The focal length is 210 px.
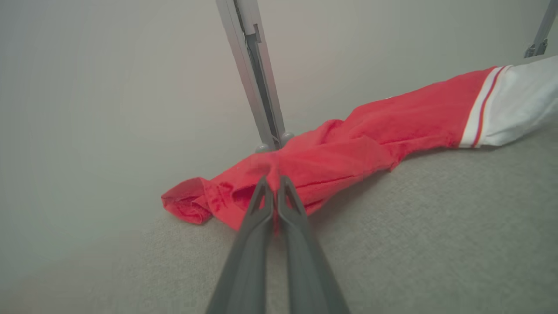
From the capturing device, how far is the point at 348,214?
202mm

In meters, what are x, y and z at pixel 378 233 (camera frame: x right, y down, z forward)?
(0.086, 0.069, 0.180)

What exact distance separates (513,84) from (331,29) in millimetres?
331

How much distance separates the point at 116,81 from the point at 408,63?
0.67m

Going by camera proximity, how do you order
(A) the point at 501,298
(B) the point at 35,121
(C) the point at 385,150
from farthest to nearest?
(B) the point at 35,121 → (C) the point at 385,150 → (A) the point at 501,298

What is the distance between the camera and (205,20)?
36.8 centimetres

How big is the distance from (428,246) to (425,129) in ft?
0.45

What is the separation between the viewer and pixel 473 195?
18.3 cm

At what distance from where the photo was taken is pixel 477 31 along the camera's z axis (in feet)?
1.88

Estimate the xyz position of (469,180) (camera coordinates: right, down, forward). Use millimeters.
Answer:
(183, 27, 197)

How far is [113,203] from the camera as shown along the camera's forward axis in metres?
0.49

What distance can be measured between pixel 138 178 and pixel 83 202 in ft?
0.43

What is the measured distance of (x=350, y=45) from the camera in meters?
0.48

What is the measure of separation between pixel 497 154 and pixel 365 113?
0.14 meters

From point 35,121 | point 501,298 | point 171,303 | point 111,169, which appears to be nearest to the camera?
point 501,298

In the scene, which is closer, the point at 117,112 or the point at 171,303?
the point at 171,303

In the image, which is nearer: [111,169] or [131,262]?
[131,262]

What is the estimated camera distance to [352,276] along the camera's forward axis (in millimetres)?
157

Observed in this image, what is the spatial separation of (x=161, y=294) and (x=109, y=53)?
0.38 m

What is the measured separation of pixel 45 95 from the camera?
1.124 ft

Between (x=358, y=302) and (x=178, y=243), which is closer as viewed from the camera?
(x=358, y=302)

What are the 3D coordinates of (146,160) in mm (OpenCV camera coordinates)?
(-284, 19, 464)

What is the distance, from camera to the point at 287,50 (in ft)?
1.46
